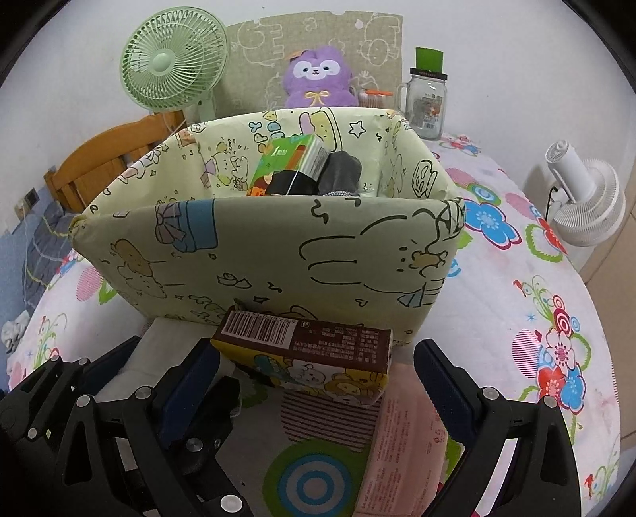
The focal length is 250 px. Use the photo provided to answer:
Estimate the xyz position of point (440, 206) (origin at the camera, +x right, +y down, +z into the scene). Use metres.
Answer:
(0.037, -0.020, 0.065)

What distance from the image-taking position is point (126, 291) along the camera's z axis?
4.53 inches

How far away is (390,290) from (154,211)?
0.310 feet

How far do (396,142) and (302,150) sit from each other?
6.2 cm

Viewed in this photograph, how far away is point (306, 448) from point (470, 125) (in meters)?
0.695

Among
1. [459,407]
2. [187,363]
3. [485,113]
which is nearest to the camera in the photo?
[459,407]

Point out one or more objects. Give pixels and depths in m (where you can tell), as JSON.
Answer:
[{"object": "purple plush toy", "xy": [318, 75], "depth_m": 0.348}, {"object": "bin", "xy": [278, 254], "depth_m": 0.082}, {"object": "brown-and-yellow cartoon box", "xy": [306, 358], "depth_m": 0.087}, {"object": "green packet", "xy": [286, 163], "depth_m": 0.151}, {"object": "green desk fan", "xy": [174, 59]}, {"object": "pink packet", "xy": [402, 446], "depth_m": 0.092}]

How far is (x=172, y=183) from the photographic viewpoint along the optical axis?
17.2cm

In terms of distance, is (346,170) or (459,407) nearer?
(459,407)

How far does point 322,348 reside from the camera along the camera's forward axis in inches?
3.53

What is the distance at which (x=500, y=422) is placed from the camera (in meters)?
0.047

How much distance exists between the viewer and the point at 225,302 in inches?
4.34

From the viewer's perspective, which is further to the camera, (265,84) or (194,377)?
(265,84)

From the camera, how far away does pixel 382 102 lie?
38.5cm

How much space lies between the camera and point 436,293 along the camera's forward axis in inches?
3.66

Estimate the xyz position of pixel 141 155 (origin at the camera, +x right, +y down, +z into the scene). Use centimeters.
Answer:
(-53.7, -36.1, 54.7)

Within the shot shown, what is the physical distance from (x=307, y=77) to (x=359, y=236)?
452mm

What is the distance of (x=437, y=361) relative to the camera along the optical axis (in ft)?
0.286
